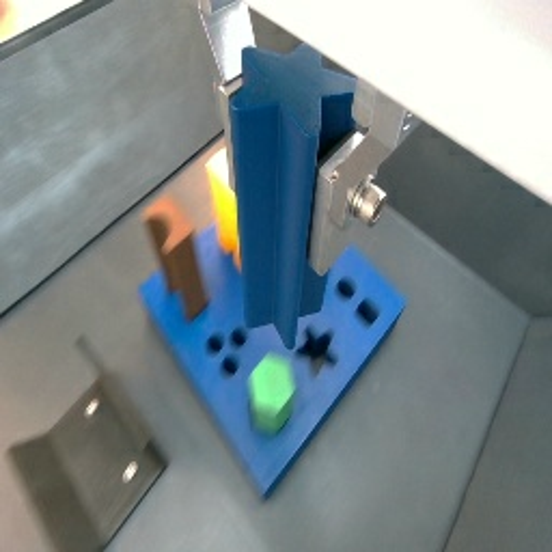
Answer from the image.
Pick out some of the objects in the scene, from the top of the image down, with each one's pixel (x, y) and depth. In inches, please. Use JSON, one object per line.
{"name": "yellow block", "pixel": [225, 201], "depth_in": 14.2}
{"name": "brown block", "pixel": [169, 227], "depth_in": 12.7}
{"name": "blue peg board", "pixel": [214, 350], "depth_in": 15.5}
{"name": "green hexagonal block", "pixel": [272, 384], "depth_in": 11.8}
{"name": "gray metal bracket", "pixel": [83, 477], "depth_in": 13.9}

